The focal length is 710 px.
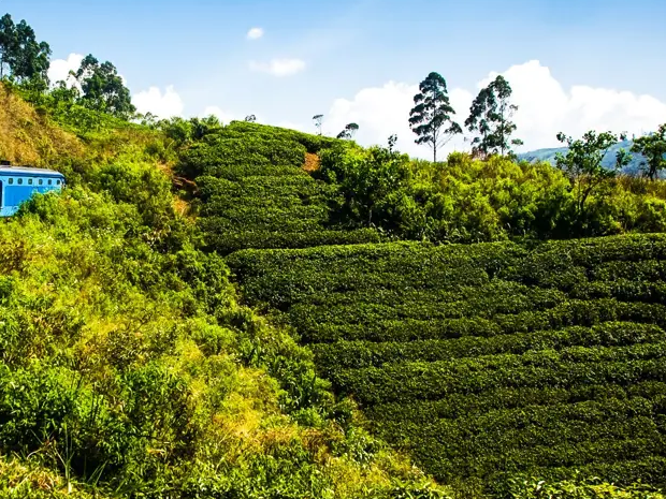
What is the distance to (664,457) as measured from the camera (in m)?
17.0

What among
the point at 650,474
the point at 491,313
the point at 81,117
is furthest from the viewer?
the point at 81,117

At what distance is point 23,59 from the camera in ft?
172

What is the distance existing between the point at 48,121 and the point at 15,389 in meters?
31.8

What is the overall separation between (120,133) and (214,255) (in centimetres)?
1720

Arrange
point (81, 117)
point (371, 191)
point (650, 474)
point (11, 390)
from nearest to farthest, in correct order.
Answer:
point (11, 390)
point (650, 474)
point (371, 191)
point (81, 117)

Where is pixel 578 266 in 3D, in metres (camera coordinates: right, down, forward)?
(7.68, 0.50, 22.71)

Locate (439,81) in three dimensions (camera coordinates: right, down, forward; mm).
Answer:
(7122, -11362, 47173)

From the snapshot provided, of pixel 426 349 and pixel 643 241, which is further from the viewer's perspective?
pixel 643 241

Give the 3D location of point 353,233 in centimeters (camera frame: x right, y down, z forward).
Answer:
(67, -57, 2375)

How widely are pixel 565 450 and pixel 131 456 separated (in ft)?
36.3

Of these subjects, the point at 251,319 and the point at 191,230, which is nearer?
the point at 251,319

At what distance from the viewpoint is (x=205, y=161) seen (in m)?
28.5

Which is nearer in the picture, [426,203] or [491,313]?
[491,313]

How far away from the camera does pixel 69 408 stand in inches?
353

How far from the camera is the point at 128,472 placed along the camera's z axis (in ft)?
28.6

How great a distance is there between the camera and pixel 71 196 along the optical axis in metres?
22.2

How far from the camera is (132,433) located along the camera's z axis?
30.7 ft

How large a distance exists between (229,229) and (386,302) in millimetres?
6117

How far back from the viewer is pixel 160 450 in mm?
9452

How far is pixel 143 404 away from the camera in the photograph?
10098 mm

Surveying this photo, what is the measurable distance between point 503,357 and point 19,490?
14516 millimetres

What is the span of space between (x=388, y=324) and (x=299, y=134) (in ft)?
52.2
